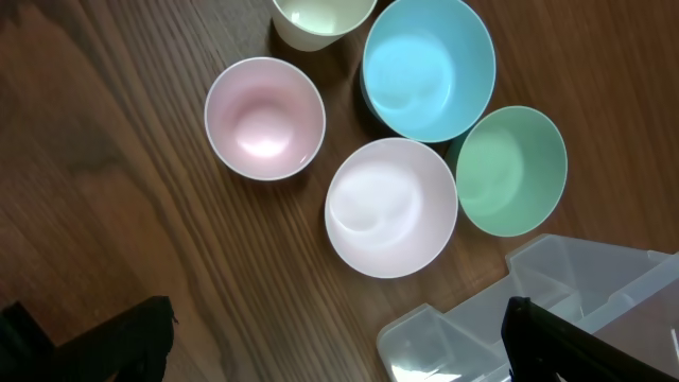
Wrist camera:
am I lined up on the light blue cup to within 5 centimeters
nope
would 66 centimeters of forward travel leave the gripper short of the light blue cup
nope
